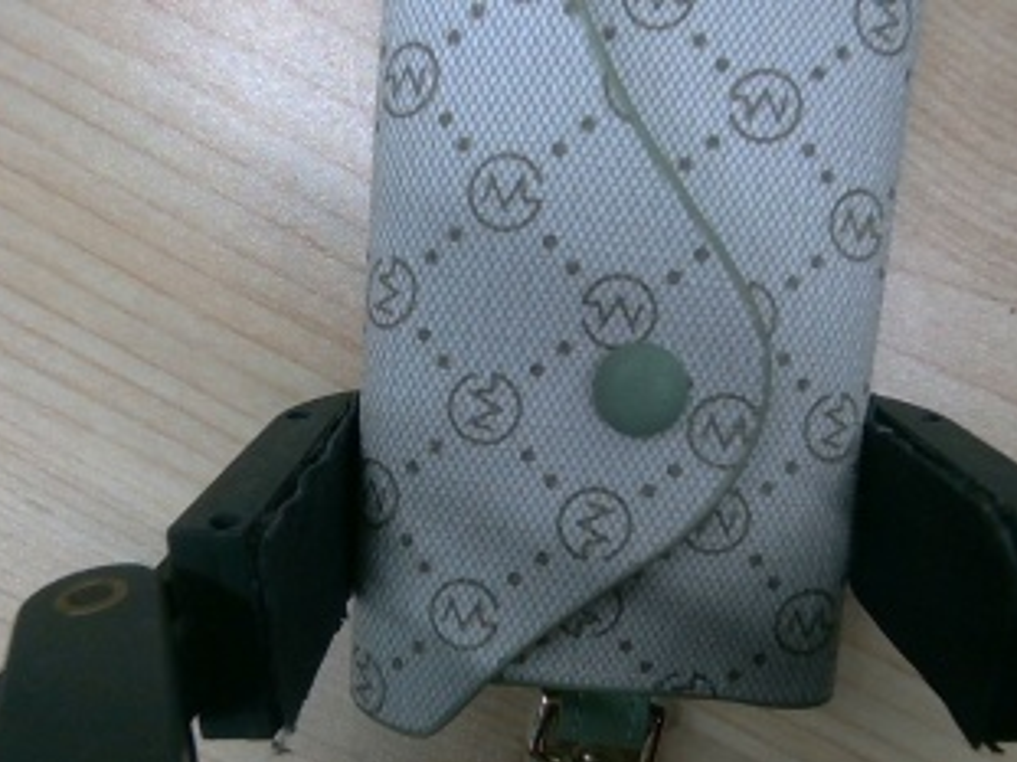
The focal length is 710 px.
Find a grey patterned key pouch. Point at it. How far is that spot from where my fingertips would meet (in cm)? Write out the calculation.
Where the fingertips would meet: at (598, 433), depth ≈ 11.2 cm
Grey patterned key pouch: at (636, 148), depth ≈ 6.7 cm
Forward = object depth − fingertip depth = 6.7 − 11.2 = -4.5 cm
Right of the fingertips ≈ 0.0 cm
Down from the fingertips ≈ -2.9 cm
Straight-line distance = √(forward² + right² + down²) = √((-4.5)² + 0.0² + (-2.9)²) = 5.4 cm
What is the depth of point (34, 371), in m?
0.106
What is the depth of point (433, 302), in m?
0.070
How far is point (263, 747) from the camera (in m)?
0.109
